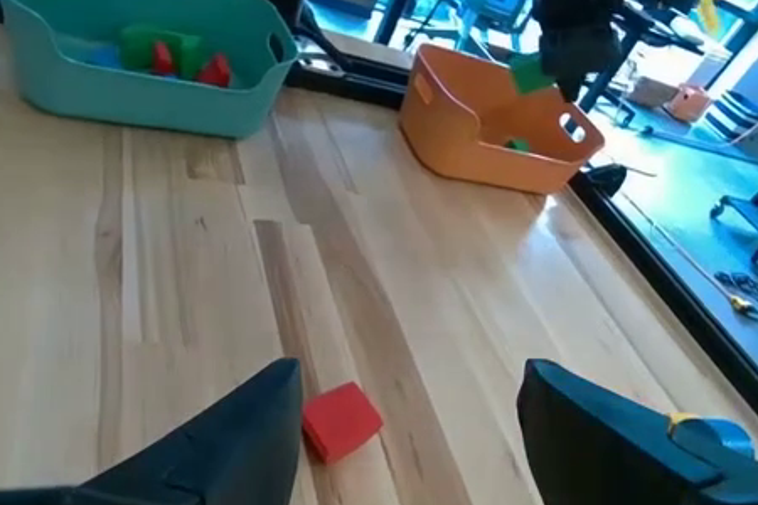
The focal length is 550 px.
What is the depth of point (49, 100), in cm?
38.0
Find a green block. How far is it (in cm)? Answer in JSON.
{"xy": [531, 79], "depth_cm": 41.4}
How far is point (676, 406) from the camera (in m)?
0.428
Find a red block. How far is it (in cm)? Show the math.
Position in the image: (341, 418)
Edges: (309, 440), (368, 401)
Size in the image = √((368 − 309)² + (440 − 401)²) = 71 px
Actual size ≈ 3.7 cm
Distance = focal length × actual size ÷ size in the image = 550 × 3.7 ÷ 71 = 28.7 cm
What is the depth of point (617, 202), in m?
0.623
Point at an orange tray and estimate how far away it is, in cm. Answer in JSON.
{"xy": [464, 115], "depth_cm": 49.5}
